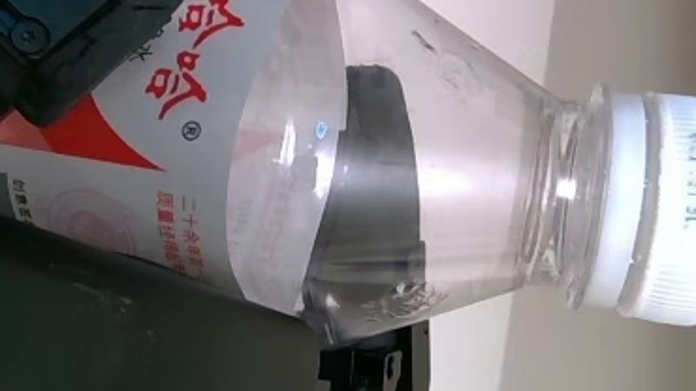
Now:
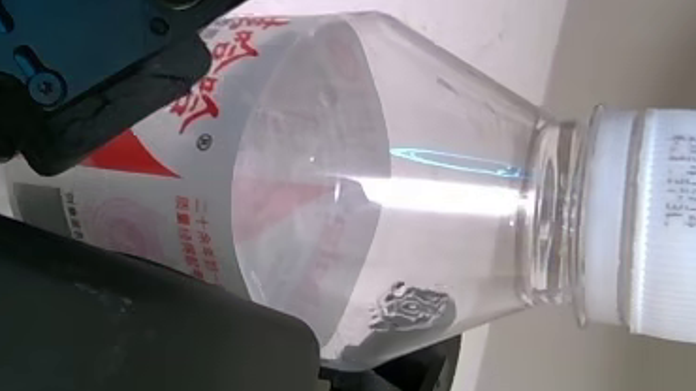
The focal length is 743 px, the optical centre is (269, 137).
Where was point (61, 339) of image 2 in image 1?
on the gripper
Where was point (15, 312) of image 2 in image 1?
on the gripper
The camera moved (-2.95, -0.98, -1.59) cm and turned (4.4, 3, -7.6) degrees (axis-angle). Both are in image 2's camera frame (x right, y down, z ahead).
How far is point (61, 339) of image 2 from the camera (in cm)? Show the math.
In image 1: it moves with the camera, so can't triangulate
Depth ≈ 6.4 cm
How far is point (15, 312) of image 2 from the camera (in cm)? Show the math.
In image 1: it moves with the camera, so can't triangulate
Depth ≈ 6.0 cm
